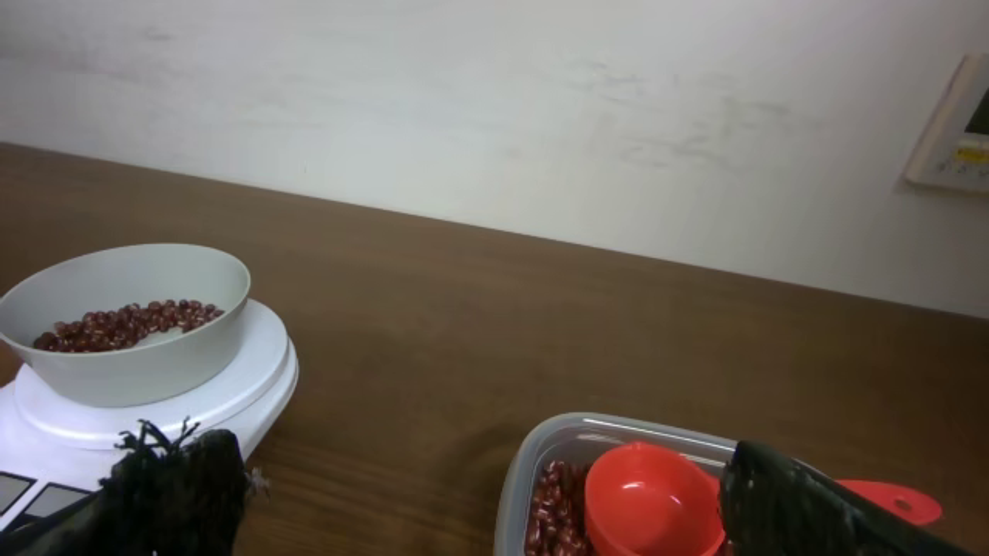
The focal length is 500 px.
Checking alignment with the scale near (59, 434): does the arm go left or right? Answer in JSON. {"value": "left"}
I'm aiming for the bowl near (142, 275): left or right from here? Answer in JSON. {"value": "left"}
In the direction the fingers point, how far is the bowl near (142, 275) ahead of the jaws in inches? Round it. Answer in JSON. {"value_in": 9}
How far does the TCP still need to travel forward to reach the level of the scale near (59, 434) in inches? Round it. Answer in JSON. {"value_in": 5}
